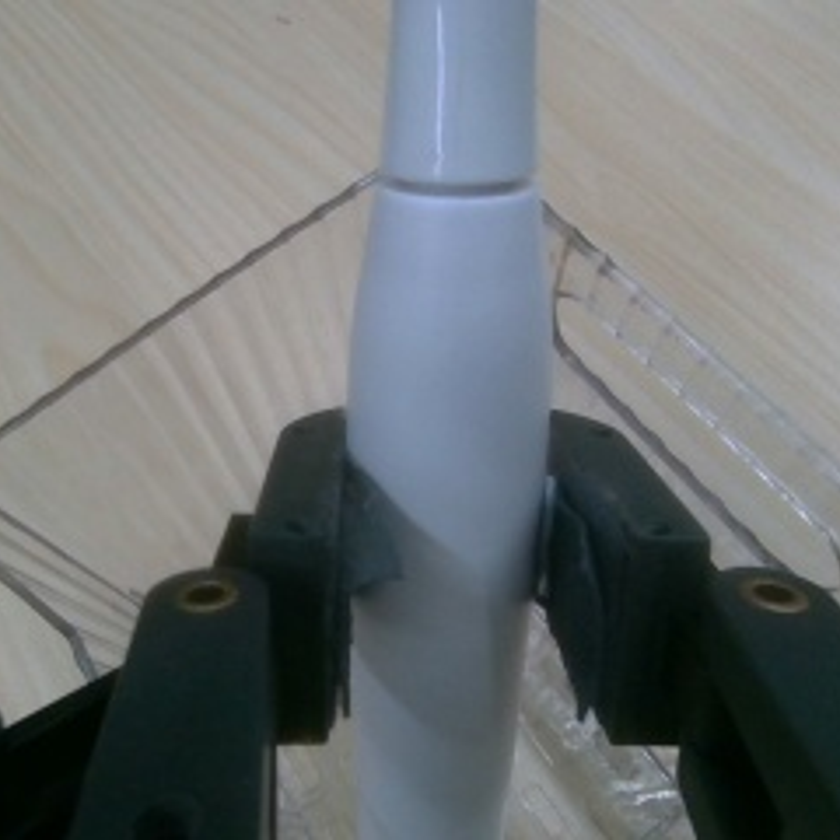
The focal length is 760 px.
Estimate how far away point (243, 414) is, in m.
0.23
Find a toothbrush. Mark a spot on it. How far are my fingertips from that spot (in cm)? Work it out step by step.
Where the fingertips would meet: at (433, 464), depth ≈ 11.2 cm
Toothbrush: at (449, 369), depth ≈ 8.3 cm
Ahead = object depth - fingertip depth = 8.3 - 11.2 = -2.9 cm
Right of the fingertips ≈ -0.1 cm
Down from the fingertips ≈ -1.2 cm
Distance = √(ahead² + right² + down²) = √((-2.9)² + (-0.1)² + (-1.2)²) = 3.1 cm
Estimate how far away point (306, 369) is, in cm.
23.6
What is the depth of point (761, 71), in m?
0.29
